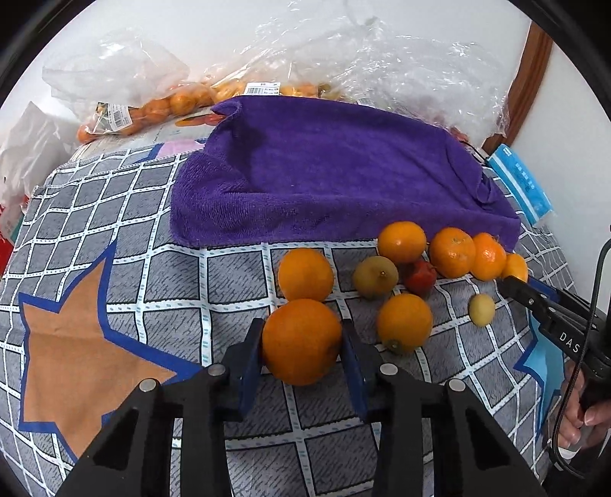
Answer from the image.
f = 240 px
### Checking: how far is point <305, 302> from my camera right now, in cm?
Its depth is about 10.5 cm.

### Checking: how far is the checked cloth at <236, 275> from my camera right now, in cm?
Its depth is about 14.1 cm.

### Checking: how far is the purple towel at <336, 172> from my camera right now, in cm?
Its depth is about 20.9 cm.

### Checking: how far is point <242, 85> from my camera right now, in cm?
Its depth is about 26.7 cm.

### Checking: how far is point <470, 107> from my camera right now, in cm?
Its depth is about 31.6 cm.

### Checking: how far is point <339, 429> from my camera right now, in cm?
Its depth is about 9.8 cm.

